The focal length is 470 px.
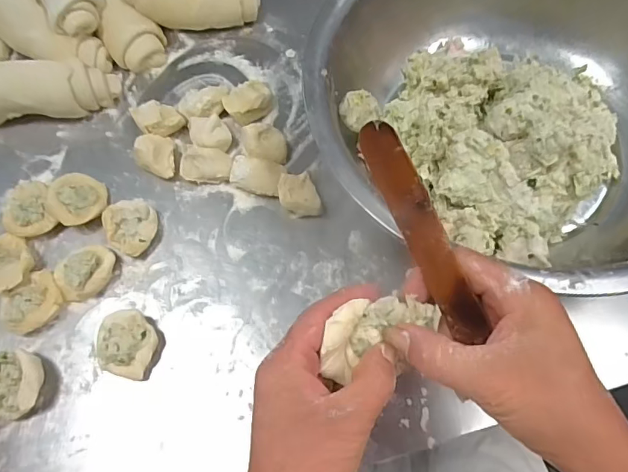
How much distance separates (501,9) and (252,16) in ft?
0.914

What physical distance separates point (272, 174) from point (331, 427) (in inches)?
10.93

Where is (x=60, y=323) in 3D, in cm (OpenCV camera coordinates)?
(-23.6, 8.2, 43.6)

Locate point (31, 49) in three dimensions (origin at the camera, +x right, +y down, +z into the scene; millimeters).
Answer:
(-312, -205, 518)

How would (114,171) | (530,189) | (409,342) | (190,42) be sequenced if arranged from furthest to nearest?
(190,42)
(114,171)
(530,189)
(409,342)

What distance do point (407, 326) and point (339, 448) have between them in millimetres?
79

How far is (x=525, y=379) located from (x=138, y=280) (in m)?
0.347

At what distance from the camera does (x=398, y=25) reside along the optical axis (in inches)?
19.22

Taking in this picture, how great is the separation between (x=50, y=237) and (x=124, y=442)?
8.31 inches

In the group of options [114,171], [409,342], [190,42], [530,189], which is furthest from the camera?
[190,42]

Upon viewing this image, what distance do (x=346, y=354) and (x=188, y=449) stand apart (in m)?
0.193

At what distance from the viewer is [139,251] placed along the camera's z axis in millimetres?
448

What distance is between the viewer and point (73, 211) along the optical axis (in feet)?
1.482

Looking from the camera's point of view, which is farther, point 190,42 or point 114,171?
point 190,42

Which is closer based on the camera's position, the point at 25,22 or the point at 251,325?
the point at 251,325

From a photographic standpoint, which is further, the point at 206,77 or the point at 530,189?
the point at 206,77

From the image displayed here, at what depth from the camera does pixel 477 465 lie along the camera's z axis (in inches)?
20.68

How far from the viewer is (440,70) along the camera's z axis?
0.473 meters

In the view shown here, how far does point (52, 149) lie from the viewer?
49.6 cm

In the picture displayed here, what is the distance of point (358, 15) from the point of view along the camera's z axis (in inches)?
17.81

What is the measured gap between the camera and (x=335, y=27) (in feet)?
1.396

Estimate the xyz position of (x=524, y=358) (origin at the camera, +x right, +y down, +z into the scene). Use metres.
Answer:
(0.111, 0.065, 0.248)

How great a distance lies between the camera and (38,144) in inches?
19.55
